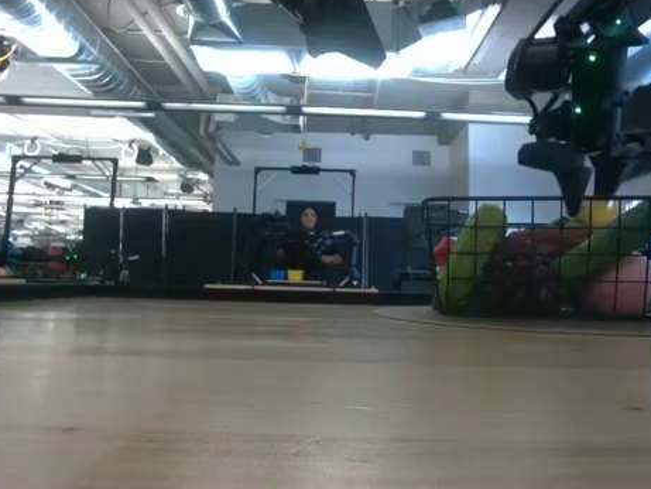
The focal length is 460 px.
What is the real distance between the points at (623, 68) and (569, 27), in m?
0.077
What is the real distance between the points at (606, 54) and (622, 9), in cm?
5.0
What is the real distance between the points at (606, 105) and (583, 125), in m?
0.031
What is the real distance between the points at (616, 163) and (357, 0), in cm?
37.8
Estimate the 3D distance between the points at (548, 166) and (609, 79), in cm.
11.9
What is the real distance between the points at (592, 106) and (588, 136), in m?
0.035
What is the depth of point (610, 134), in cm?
54.8
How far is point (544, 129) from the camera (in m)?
0.600
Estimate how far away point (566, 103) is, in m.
0.572
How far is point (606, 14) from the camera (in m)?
0.516
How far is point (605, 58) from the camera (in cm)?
51.9
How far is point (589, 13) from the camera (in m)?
0.522
